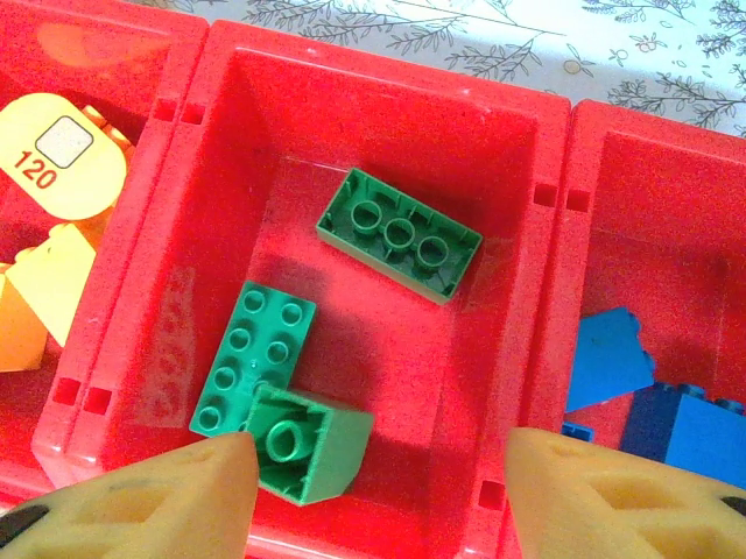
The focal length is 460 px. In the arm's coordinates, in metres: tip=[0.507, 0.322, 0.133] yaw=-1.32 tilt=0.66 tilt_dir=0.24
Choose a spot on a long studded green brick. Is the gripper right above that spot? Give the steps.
Long studded green brick: pixel (254, 355)
Where the gripper would land: (377, 414)
Error right in the image ≈ -0.049 m
Error up in the image ≈ 0.025 m
Image right, in the arm's axes = (cos(yaw), sin(yaw)) = (cos(-1.32), sin(-1.32)) = (0.248, -0.969)
Image up, in the arm's axes = (-sin(yaw), cos(yaw)) = (0.969, 0.248)
Move = error right × image right + error up × image up = -0.049 × (0.248, -0.969) + 0.025 × (0.969, 0.248) = (0.012, 0.054) m
Target = tip + move = (0.507, 0.322) + (0.012, 0.054) = (0.519, 0.376) m
Distance to move = √(0.012² + 0.054²) = 0.055 m
Lined up (within 0.02 m)? 0.055 ≥ 0.02, so no
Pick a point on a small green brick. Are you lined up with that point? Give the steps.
Small green brick: pixel (309, 448)
Where the gripper would land: (377, 414)
Error right in the image ≈ -0.025 m
Error up in the image ≈ -0.009 m
Image right, in the arm's axes = (cos(yaw), sin(yaw)) = (cos(-1.32), sin(-1.32)) = (0.248, -0.969)
Image up, in the arm's axes = (-sin(yaw), cos(yaw)) = (0.969, 0.248)
Move = error right × image right + error up × image up = -0.025 × (0.248, -0.969) + (-0.009) × (0.969, 0.248) = (-0.015, 0.022) m
Target = tip + move = (0.507, 0.322) + (-0.015, 0.022) = (0.492, 0.344) m
Distance to move = √((-0.015)² + 0.022²) = 0.027 m
Lined up (within 0.02 m)? 0.027 ≥ 0.02, so no
